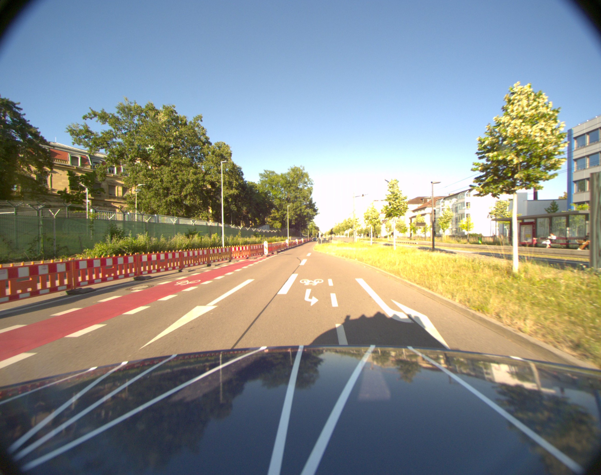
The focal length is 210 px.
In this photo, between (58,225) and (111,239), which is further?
(111,239)

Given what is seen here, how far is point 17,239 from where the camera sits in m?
9.08

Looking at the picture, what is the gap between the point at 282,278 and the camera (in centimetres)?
865

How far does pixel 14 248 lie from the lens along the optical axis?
9.00 meters

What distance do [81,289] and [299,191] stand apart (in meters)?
54.5

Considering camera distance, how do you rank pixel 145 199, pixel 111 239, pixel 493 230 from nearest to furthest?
pixel 111 239 < pixel 145 199 < pixel 493 230

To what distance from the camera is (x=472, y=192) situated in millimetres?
7030

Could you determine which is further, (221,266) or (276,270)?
(221,266)

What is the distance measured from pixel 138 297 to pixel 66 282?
16.6ft

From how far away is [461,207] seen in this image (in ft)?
186

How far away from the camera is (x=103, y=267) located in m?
7.61

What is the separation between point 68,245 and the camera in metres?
10.8

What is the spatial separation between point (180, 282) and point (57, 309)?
3.30m

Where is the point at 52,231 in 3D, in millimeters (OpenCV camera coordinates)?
(-12030, -394, 10187)

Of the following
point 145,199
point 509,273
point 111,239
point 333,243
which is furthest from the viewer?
point 145,199

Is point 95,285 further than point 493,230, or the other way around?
point 493,230

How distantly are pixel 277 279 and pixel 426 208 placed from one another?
85.7 m

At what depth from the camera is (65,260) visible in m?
10.2

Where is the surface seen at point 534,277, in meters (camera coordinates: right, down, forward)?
(6.39, 1.03, 5.80)

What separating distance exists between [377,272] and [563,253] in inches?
611

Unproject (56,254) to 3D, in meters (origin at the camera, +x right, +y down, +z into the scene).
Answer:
(-11.98, 0.72, 10.31)

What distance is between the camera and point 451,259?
10135 mm

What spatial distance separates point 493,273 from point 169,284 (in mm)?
11839
